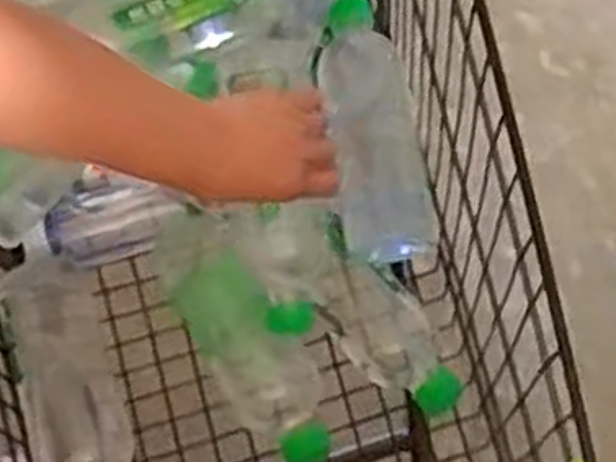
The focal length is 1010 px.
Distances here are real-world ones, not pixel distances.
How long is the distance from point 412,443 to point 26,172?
0.359 metres

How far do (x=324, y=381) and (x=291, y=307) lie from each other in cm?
7.9

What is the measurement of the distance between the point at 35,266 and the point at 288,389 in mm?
215

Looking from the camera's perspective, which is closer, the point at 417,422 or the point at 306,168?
the point at 306,168

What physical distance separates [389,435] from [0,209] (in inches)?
13.49

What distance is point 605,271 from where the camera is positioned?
120.9 cm

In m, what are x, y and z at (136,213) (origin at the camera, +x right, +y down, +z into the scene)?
(-0.133, -0.015, 0.795)

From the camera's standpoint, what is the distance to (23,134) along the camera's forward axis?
0.447 meters

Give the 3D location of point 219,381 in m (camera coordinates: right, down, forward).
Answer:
(-0.063, 0.108, 0.747)

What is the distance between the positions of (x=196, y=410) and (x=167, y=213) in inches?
5.99

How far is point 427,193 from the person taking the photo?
72.9 centimetres

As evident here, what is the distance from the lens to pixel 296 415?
714 millimetres

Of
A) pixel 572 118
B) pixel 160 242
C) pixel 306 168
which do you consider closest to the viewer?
pixel 306 168

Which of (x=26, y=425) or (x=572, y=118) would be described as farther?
(x=572, y=118)

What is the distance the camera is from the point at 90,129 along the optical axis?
0.468 meters

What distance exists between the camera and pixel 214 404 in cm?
75.3

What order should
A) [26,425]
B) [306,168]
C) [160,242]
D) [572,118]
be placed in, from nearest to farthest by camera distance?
[306,168] → [26,425] → [160,242] → [572,118]

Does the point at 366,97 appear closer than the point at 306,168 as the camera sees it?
No

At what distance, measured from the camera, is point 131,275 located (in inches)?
32.05

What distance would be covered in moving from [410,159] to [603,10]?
2.377ft

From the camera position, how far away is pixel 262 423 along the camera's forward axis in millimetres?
736

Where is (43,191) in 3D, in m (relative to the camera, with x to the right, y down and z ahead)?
(-0.206, -0.032, 0.799)

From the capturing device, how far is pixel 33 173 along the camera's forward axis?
79.7cm
